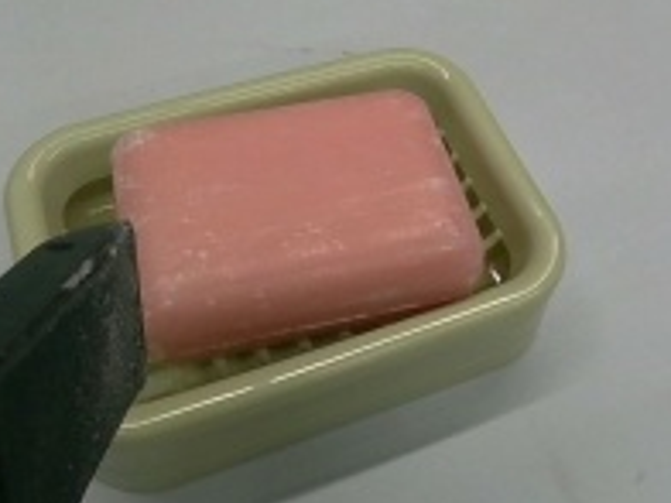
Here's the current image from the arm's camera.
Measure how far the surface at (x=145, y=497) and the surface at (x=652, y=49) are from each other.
8.5 in
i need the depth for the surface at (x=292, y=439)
7.0 in
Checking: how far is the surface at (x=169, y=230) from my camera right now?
6.1 in
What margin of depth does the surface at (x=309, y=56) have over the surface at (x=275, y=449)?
2.6 in
